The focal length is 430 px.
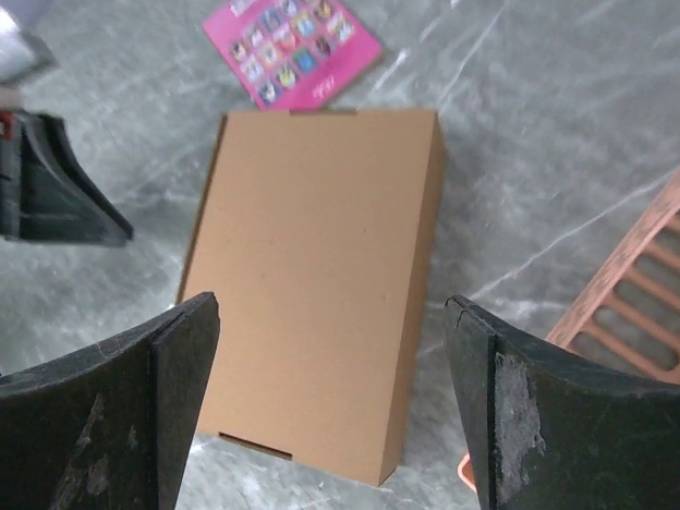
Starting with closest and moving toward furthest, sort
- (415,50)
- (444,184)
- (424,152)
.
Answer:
(424,152), (444,184), (415,50)

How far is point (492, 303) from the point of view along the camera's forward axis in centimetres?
32.7

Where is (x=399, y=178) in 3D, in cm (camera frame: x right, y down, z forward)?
(4.3, -5.5, 30.7)

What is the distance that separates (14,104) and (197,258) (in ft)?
0.60

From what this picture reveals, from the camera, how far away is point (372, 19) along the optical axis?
422 mm

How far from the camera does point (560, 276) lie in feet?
1.03

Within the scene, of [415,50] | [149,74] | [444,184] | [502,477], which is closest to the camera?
[502,477]

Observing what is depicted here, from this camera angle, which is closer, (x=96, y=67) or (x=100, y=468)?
(x=100, y=468)

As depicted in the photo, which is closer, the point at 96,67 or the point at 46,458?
the point at 46,458

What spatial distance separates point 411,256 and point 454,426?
133 millimetres

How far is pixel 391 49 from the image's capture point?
40.7 centimetres

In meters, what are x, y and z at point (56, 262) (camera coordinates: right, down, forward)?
(-0.325, 0.008, 0.492)

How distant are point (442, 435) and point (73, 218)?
0.35 m

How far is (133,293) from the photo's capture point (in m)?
0.44

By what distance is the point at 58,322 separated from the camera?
0.47 m

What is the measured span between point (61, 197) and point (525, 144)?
38.4 centimetres

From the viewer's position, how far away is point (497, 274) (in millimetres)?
330

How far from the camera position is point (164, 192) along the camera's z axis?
0.46 m

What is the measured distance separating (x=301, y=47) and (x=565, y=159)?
0.28 meters

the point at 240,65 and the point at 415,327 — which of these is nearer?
the point at 415,327

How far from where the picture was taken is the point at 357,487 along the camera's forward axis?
0.33m

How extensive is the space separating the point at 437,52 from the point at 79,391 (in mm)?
402

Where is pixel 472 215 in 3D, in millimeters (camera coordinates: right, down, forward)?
(108, -32, 346)
